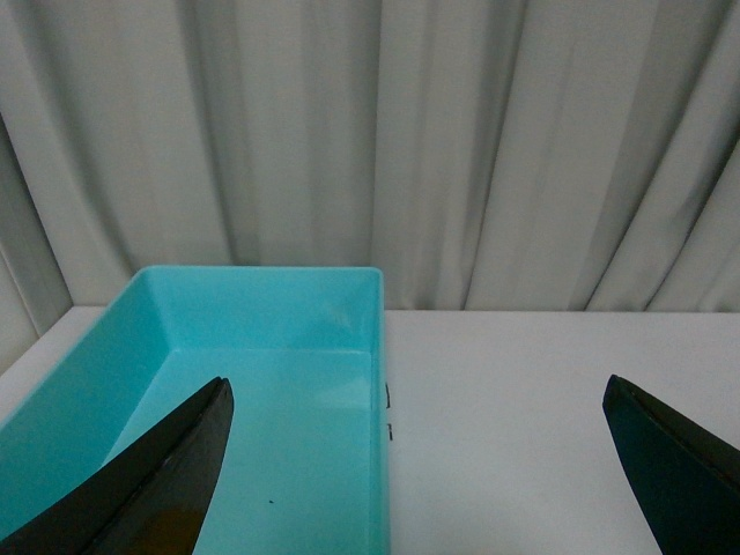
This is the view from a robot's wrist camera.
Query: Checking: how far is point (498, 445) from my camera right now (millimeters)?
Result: Depth: 406 millimeters.
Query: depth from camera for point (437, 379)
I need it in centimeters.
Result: Around 47.6 centimeters.
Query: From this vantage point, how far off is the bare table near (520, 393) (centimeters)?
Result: Somewhere near 46.0 centimeters.
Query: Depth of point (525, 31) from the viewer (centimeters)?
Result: Estimated at 39.5 centimeters.
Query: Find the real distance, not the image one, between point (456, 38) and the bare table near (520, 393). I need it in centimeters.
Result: It's about 33.8 centimeters.
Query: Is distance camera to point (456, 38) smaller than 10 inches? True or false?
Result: false
